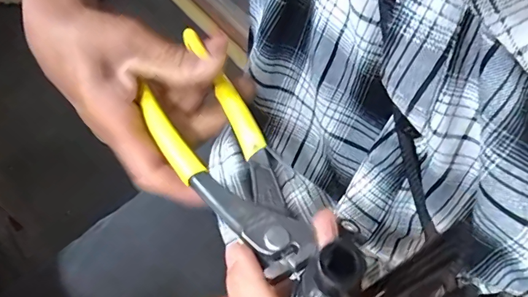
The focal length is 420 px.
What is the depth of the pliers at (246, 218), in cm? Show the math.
Opposite edges: (142, 82), (272, 278)
True span across the line of sight ≈ 12.0 cm
Span in pixels = √((272 − 142)² + (278 − 82)²) = 235 px
Distance from the camera = focal length × true span ÷ span in pixels = 420 × 12.0 ÷ 235 = 21.4 cm
